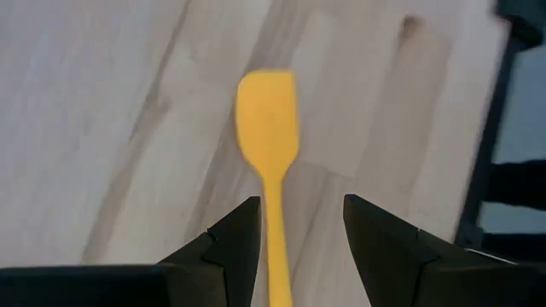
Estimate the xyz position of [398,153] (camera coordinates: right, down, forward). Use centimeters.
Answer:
(8.7, -0.2, 19.3)

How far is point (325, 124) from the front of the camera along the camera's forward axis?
0.182 meters

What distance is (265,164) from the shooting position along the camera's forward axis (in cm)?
16.6

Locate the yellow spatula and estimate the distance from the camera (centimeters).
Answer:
[269,136], 16.7 centimeters

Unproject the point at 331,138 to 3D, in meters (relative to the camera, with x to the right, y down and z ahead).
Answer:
(0.037, -0.012, 0.182)

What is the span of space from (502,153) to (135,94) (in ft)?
0.868

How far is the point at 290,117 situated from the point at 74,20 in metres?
0.132

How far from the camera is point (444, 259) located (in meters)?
0.058

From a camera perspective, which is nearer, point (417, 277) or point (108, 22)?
point (417, 277)

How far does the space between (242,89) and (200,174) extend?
0.056 m

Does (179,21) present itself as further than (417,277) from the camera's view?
Yes

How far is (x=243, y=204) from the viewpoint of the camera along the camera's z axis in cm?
9.6

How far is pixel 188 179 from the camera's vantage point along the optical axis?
0.525 feet

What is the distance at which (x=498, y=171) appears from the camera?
0.690 ft

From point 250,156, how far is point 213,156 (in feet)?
0.071

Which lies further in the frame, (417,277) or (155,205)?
(155,205)

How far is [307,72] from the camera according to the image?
18.1cm

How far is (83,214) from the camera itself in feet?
0.481
